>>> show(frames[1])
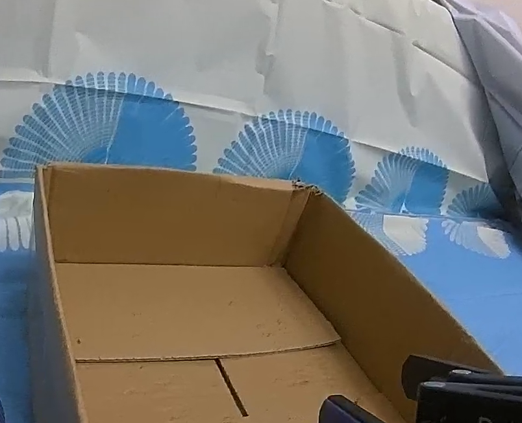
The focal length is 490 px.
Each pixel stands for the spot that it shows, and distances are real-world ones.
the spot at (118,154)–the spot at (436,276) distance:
515 millimeters.
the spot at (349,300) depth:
458 millimeters.
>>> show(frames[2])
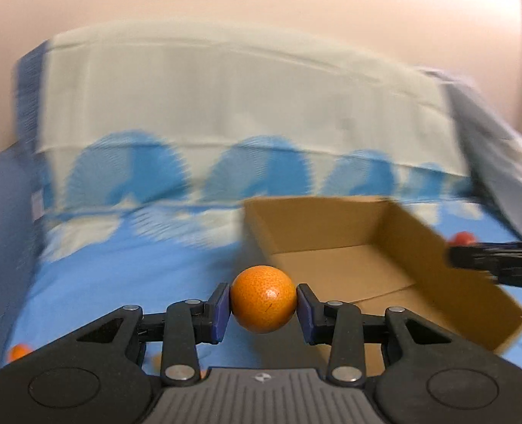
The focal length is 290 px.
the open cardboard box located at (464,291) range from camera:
324 millimeters.
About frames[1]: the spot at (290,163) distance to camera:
784 millimeters.
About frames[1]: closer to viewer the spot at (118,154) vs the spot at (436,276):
The spot at (118,154).
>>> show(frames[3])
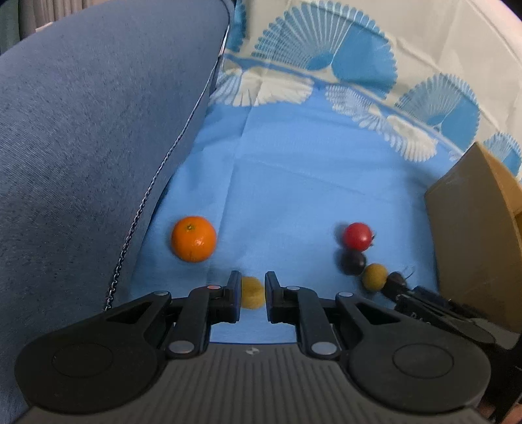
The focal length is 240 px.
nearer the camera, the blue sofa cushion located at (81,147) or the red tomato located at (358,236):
The blue sofa cushion.
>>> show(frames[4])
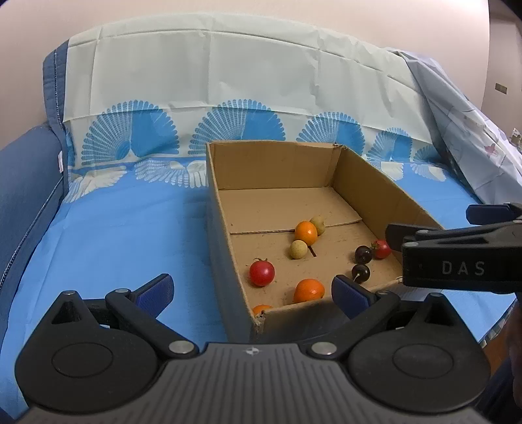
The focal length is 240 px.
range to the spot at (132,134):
545 millimeters.
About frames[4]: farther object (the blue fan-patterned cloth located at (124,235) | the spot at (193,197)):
The spot at (193,197).
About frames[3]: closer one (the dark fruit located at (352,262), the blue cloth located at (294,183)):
The dark fruit.
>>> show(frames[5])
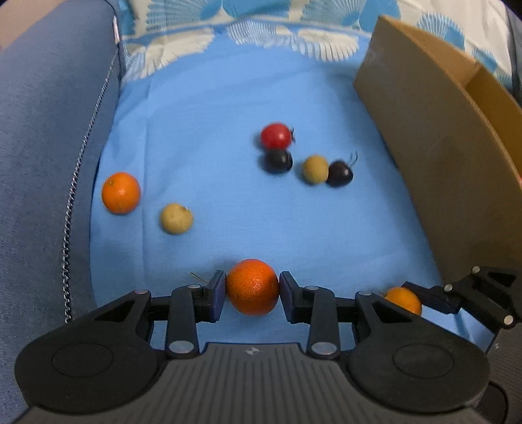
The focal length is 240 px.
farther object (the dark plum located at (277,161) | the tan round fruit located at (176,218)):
The dark plum.
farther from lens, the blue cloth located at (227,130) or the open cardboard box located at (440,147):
The blue cloth.
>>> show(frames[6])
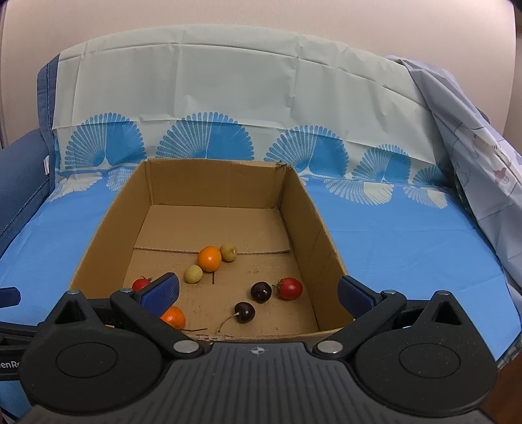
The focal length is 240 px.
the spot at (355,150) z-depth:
711 millimeters.
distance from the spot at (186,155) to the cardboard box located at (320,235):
469 millimeters.
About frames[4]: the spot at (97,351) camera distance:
49 millimeters.
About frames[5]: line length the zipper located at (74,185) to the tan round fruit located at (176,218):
116 millimeters.
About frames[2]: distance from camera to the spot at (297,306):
136 millimeters.
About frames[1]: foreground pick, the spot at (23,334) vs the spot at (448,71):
The spot at (23,334).
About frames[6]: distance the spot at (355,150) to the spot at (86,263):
750 millimeters.
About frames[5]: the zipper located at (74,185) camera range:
186 millimeters.
